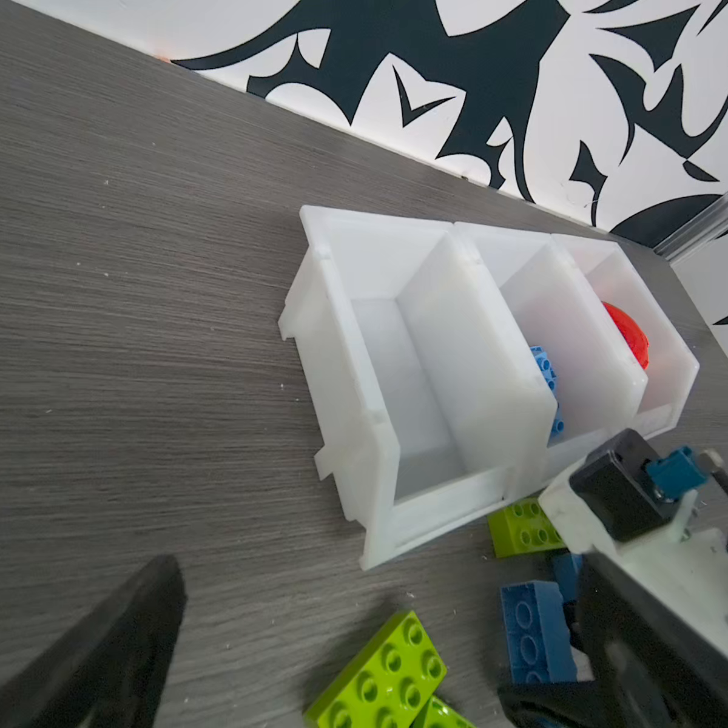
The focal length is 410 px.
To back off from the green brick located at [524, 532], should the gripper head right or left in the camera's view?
left
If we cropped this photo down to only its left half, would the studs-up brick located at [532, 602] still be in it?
no
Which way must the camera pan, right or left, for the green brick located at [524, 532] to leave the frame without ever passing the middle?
left
